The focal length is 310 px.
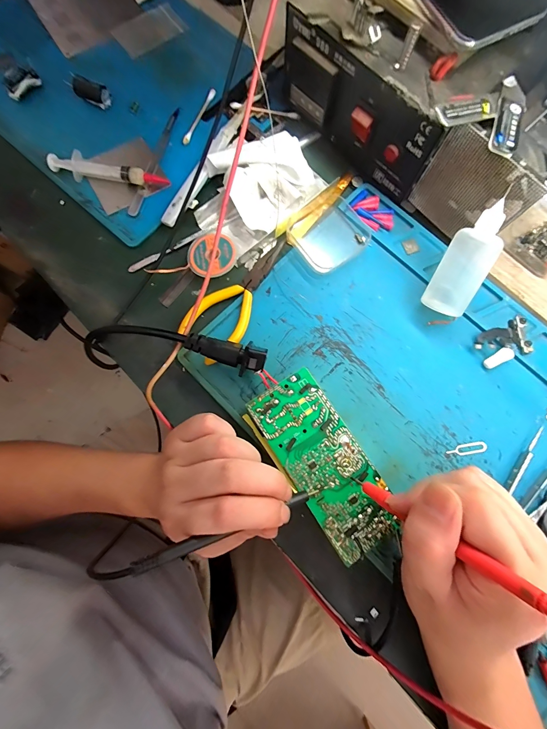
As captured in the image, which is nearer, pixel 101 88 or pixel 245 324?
pixel 245 324

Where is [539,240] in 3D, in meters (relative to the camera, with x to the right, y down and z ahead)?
(0.239, -0.111, 0.283)

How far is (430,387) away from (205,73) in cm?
37.9

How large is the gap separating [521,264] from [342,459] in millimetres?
253

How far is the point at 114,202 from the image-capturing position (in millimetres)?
301

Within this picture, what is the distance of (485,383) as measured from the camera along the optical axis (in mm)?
268

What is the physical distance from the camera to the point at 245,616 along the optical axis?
0.423m

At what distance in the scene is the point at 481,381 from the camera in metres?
0.269

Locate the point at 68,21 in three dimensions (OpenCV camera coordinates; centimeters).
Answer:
(-21.3, -35.8, 32.7)

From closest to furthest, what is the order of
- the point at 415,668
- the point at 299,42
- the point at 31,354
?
1. the point at 415,668
2. the point at 299,42
3. the point at 31,354

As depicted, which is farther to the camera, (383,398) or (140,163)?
(140,163)

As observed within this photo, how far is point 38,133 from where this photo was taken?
1.068ft

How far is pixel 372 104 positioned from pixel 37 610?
0.437 meters

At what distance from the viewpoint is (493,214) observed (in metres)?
0.232

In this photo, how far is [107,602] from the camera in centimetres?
27.3

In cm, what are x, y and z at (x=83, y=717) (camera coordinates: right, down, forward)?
(-11.6, 21.6, 19.2)

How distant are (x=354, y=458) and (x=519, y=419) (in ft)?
0.492

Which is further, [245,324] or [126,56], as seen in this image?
[126,56]

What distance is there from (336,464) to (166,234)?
9.84 inches

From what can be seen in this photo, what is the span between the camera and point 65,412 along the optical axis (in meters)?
1.112

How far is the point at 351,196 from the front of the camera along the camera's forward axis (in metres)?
0.300

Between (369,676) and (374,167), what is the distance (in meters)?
1.201

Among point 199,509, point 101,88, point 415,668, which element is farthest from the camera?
point 101,88
